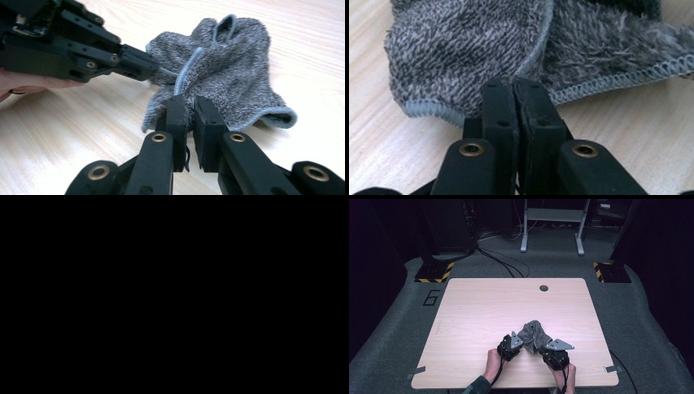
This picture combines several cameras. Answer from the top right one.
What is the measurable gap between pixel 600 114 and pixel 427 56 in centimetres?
7.7

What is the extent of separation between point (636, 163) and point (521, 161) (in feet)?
0.19

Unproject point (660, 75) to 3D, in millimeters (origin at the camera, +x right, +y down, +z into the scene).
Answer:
(48, -8, 111)

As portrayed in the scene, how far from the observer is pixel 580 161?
0.228 feet

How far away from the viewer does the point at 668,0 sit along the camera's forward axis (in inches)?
6.33

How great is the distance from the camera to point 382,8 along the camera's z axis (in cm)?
16.7

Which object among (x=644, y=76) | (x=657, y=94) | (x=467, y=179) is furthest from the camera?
(x=657, y=94)

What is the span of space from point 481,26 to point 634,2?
76mm

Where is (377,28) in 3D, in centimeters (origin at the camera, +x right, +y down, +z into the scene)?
(-8.1, -3.9, 16.0)

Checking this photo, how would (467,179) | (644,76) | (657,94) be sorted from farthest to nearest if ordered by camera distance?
(657,94)
(644,76)
(467,179)

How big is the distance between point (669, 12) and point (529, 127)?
11.7 cm

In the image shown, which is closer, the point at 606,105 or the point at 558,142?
the point at 558,142

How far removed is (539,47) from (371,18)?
10.9cm

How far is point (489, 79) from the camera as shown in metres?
0.10

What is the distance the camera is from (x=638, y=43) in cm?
10.6

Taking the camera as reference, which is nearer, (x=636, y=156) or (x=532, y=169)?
(x=532, y=169)

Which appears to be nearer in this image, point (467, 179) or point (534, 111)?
point (467, 179)

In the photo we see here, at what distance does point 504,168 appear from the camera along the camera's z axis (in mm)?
79

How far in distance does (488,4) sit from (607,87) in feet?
0.18

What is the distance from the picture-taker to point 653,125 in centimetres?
12.8

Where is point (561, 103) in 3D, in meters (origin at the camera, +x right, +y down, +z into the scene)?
(0.014, 0.002, 0.114)

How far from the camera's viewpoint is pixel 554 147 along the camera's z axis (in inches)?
3.06

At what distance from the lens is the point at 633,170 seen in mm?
120
